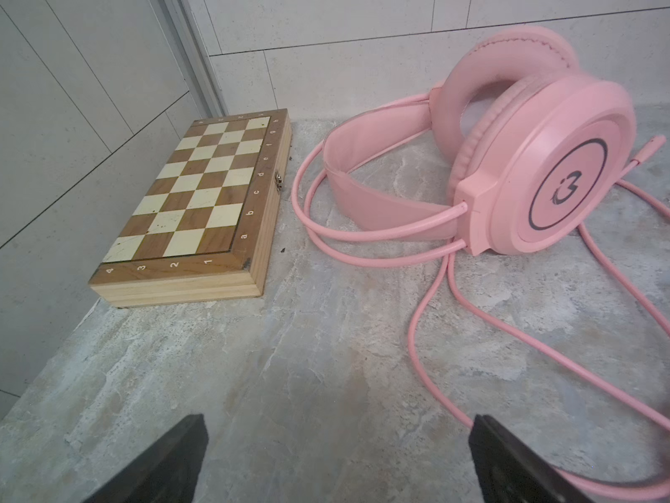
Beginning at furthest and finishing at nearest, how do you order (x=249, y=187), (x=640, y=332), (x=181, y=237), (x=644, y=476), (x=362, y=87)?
(x=362, y=87) → (x=249, y=187) → (x=181, y=237) → (x=640, y=332) → (x=644, y=476)

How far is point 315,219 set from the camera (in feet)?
0.856

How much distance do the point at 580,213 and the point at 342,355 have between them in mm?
179

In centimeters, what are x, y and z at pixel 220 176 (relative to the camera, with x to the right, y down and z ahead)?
(-10.8, -6.6, 27.2)

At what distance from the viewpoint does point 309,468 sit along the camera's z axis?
138 millimetres

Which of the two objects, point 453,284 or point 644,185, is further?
point 644,185

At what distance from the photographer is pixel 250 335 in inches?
7.55

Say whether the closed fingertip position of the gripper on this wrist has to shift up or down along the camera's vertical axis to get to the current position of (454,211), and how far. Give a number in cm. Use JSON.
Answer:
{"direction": "up", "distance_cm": 7.7}

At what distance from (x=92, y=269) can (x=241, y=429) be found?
0.249 meters

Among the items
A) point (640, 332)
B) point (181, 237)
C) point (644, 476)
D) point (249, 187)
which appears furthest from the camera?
point (249, 187)

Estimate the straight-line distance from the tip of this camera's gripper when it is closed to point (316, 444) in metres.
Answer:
0.067

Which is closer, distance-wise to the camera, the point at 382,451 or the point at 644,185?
the point at 382,451

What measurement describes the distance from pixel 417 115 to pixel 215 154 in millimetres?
207

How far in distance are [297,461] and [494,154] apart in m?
0.185

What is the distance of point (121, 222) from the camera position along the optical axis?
318mm

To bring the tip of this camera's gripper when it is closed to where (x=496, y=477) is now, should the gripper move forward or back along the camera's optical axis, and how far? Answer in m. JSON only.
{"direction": "back", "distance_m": 0.019}

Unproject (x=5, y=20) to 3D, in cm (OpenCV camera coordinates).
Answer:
(-25.7, -16.9, 23.2)

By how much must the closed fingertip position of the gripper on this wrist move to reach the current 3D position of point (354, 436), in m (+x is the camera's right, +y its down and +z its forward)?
(0.010, 0.036, 0.053)

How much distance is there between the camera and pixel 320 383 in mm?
165

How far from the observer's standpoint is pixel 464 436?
13.7 cm

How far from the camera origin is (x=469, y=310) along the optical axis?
182mm

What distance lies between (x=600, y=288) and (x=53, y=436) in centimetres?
35.3

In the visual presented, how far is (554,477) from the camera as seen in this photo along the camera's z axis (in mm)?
58

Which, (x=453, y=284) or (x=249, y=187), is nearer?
(x=453, y=284)

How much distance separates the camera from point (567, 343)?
160mm

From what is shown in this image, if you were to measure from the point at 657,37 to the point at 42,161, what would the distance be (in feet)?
1.999

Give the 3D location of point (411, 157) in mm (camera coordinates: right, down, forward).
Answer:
(81, -91, 302)
